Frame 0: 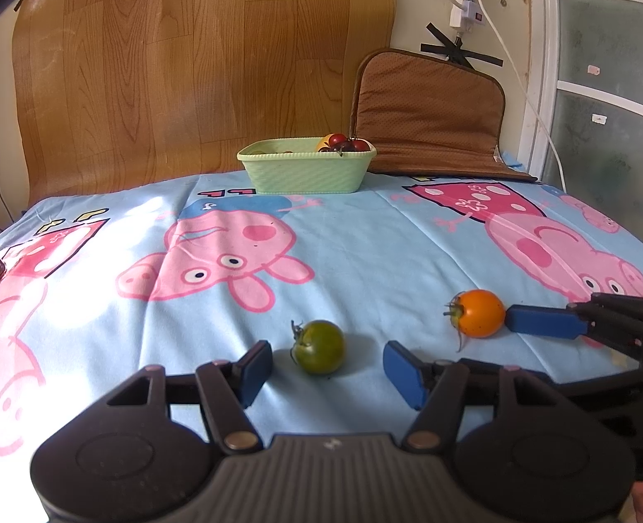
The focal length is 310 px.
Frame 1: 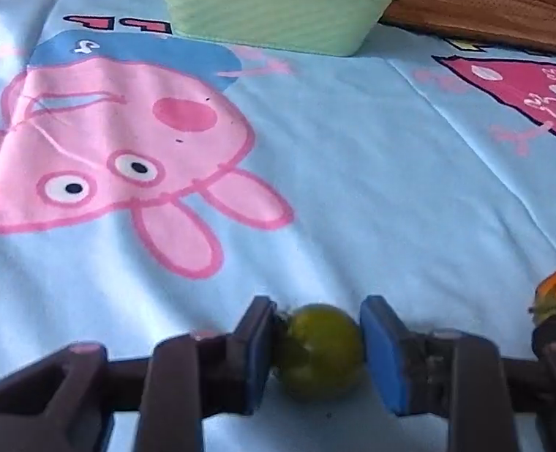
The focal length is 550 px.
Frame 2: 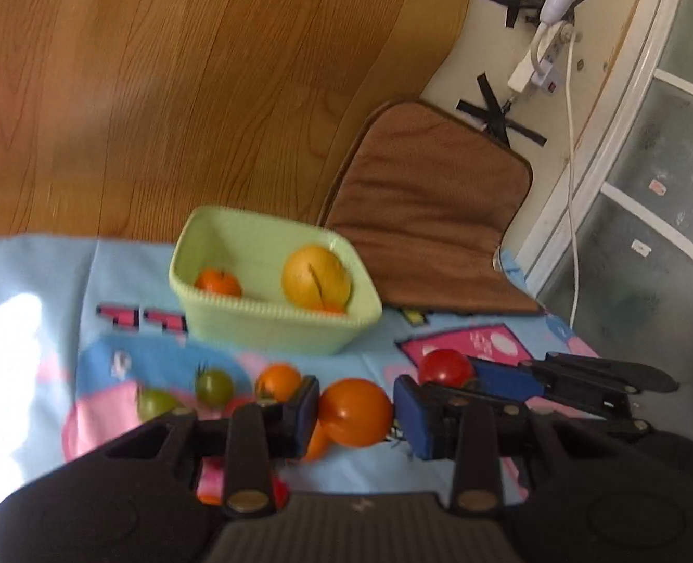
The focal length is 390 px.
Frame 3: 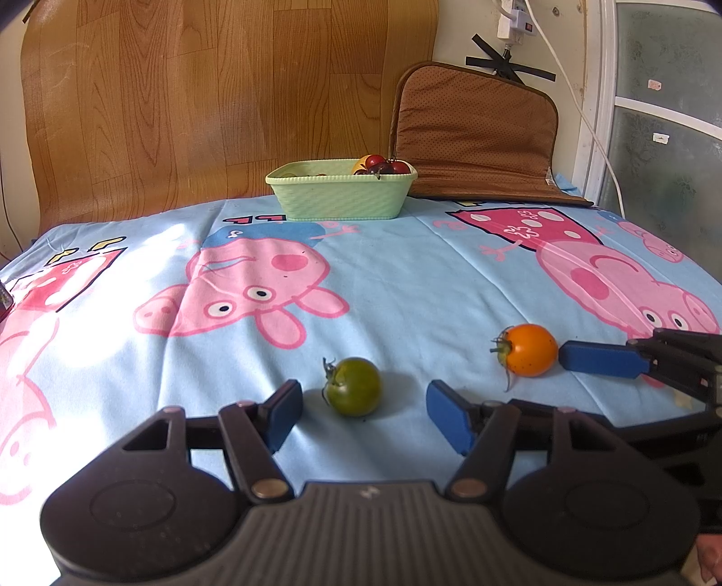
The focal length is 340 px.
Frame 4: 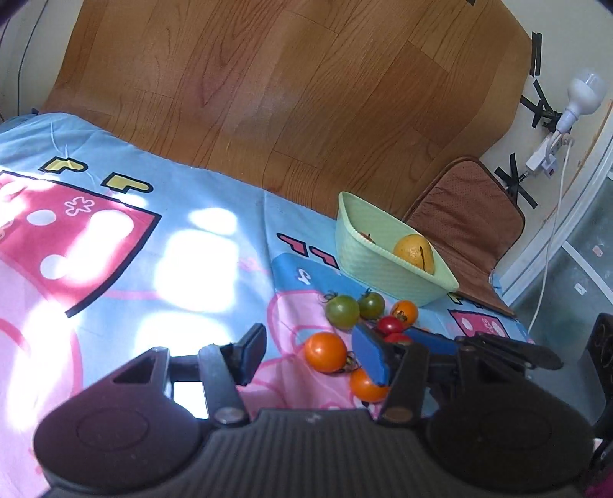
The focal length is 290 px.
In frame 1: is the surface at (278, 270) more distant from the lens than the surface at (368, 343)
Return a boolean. True
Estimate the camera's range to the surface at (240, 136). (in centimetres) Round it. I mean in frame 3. Approximately 46 cm
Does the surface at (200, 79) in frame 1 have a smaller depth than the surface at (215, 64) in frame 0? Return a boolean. True
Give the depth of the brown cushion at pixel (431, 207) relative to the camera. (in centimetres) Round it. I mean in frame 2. Approximately 57 cm
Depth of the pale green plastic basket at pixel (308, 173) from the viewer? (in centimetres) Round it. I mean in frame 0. Approximately 35 cm
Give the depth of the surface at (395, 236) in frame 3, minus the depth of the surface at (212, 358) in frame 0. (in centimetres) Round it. 17 cm
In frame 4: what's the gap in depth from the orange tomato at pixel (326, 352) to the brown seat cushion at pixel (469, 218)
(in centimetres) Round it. Approximately 36 cm
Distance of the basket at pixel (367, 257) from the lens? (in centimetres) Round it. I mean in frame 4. Approximately 30 cm
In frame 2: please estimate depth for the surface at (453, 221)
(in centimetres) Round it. Approximately 61 cm
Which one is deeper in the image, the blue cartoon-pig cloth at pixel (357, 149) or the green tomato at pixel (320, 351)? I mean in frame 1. The blue cartoon-pig cloth
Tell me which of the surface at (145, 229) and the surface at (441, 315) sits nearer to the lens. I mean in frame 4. The surface at (145, 229)
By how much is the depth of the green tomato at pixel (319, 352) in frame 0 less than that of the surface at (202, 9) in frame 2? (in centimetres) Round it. 15 cm
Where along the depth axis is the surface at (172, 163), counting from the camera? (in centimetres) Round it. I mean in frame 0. Approximately 50 cm
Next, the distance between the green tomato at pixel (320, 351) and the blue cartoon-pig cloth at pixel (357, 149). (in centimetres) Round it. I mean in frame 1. Approximately 14 cm
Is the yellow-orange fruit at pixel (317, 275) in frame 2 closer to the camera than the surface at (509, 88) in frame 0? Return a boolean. True
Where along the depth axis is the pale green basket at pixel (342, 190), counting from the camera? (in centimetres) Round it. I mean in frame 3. Approximately 34 cm
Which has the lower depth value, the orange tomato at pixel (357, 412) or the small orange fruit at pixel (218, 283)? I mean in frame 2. The orange tomato
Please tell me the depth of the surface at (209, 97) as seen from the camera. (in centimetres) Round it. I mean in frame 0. Approximately 46 cm
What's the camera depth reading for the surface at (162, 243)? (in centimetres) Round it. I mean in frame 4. Approximately 21 cm
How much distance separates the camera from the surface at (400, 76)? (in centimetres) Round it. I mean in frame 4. Approximately 35 cm
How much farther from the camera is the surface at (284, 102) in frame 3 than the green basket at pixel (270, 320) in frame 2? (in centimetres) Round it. 18 cm
